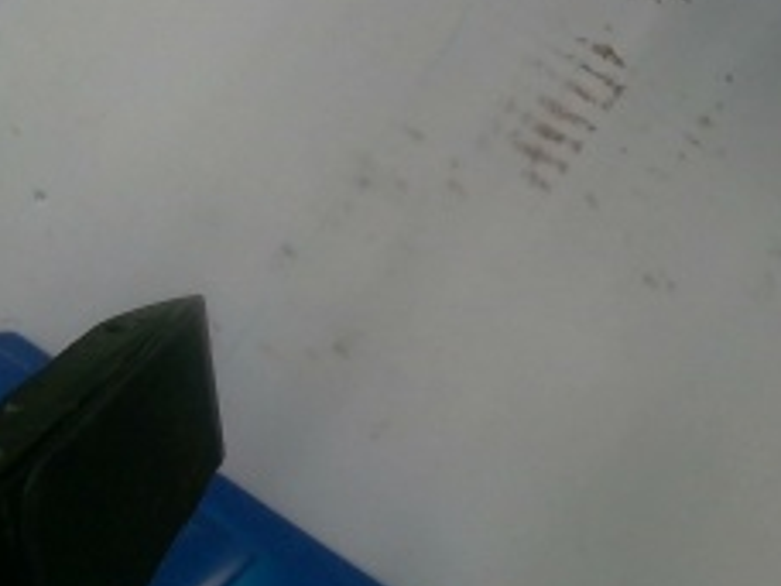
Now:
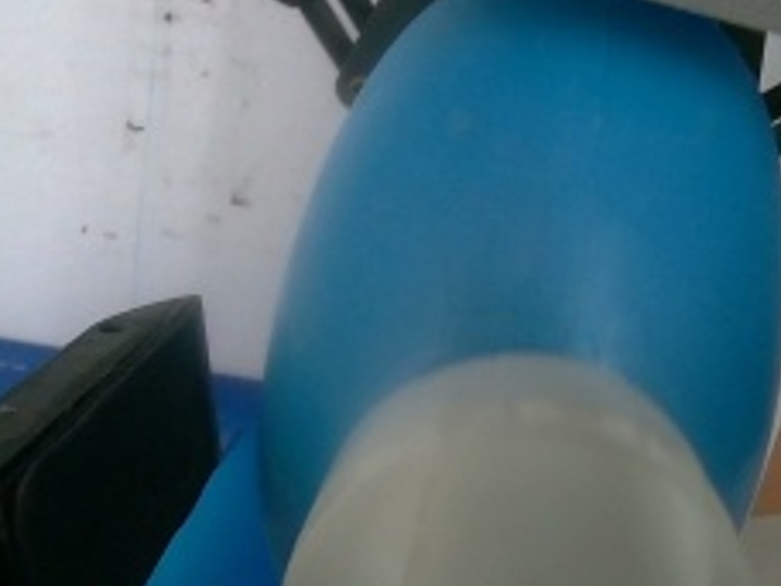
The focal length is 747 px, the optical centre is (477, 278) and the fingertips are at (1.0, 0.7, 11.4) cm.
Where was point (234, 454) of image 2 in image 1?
[248, 582]
